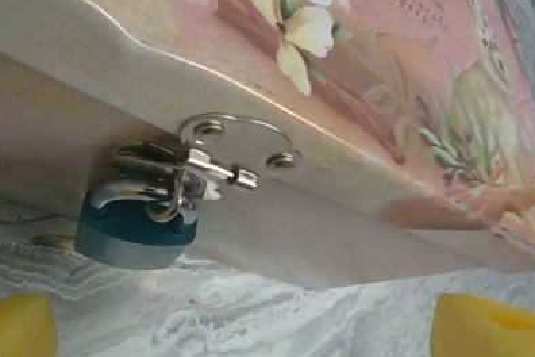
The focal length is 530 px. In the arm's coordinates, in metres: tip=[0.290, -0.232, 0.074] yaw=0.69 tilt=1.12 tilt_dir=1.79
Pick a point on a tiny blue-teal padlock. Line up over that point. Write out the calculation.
Tiny blue-teal padlock: at (133, 230)
Spot straight below the gripper: (78, 347)
Offset right in the picture: about -0.010 m (as if seen from straight overhead; perspective puts the point's pixel right of the landing spot)
Offset up in the picture: about 0.020 m
Picture right, in the arm's axes = (cos(yaw), sin(yaw)) = (cos(0.69), sin(0.69)) = (0.771, 0.637)
Picture up, in the arm's axes = (-sin(yaw), cos(yaw)) = (-0.637, 0.771)
Move = offset right * picture right + offset up * picture up = -0.010 * (0.771, 0.637) + 0.020 * (-0.637, 0.771) = (-0.020, 0.009) m
Target = tip + move = (0.290, -0.232) + (-0.020, 0.009) = (0.270, -0.223) m
Length of the move = sqrt((-0.020)^2 + 0.009^2) = 0.022 m
Lined up before moving (within 0.02 m)? 0.022 >= 0.02, so no
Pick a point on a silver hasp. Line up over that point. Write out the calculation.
Silver hasp: at (235, 154)
Spot straight below the gripper: (78, 347)
Offset right in the picture: about -0.014 m (as if seen from straight overhead; perspective puts the point's pixel right of the landing spot)
Offset up in the picture: about 0.024 m
Picture right, in the arm's axes = (cos(yaw), sin(yaw)) = (cos(0.69), sin(0.69)) = (0.771, 0.637)
Picture up, in the arm's axes = (-sin(yaw), cos(yaw)) = (-0.637, 0.771)
Move = offset right * picture right + offset up * picture up = -0.014 * (0.771, 0.637) + 0.024 * (-0.637, 0.771) = (-0.026, 0.010) m
Target = tip + move = (0.290, -0.232) + (-0.026, 0.010) = (0.264, -0.222) m
Length of the move = sqrt((-0.026)^2 + 0.010^2) = 0.028 m
Lined up before moving (within 0.02 m)? 0.028 >= 0.02, so no
